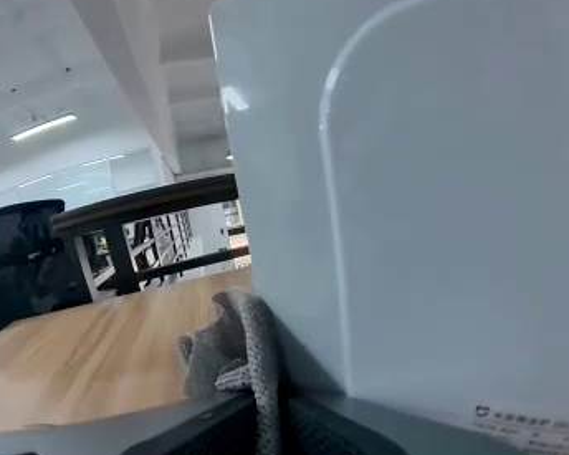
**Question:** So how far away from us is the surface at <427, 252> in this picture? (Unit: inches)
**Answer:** 2.5 inches

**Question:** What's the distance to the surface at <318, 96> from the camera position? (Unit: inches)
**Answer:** 3.0 inches

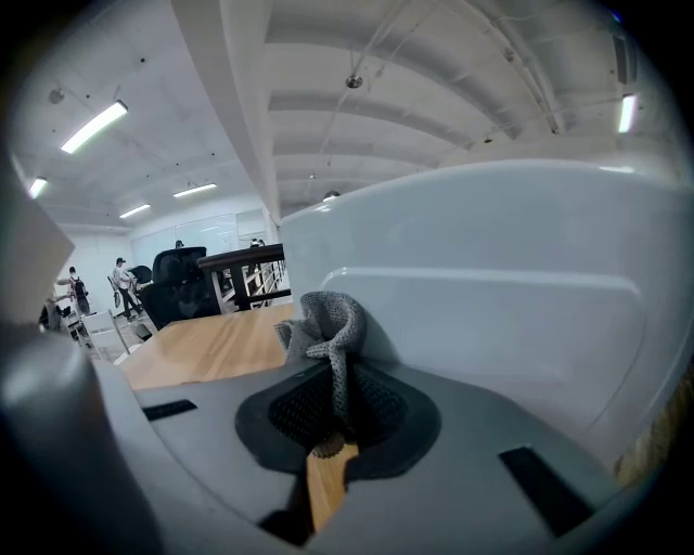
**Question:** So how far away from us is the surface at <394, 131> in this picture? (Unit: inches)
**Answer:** 122.5 inches

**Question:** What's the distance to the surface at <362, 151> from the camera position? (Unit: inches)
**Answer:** 151.4 inches

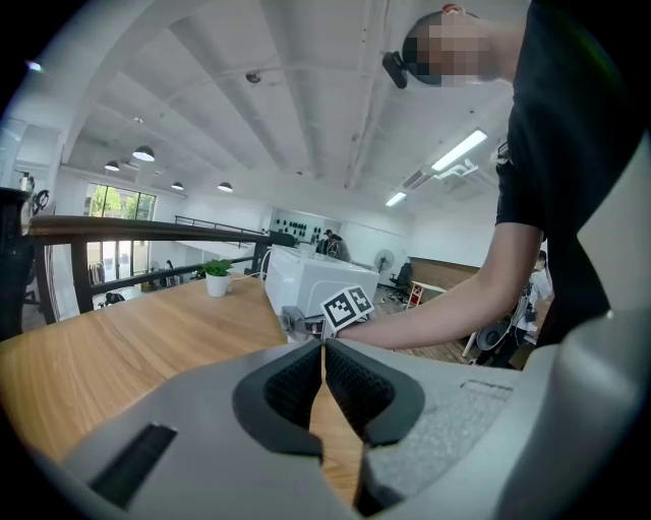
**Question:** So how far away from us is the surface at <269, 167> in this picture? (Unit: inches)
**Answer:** 197.6 inches

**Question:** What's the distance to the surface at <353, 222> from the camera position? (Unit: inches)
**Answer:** 209.8 inches

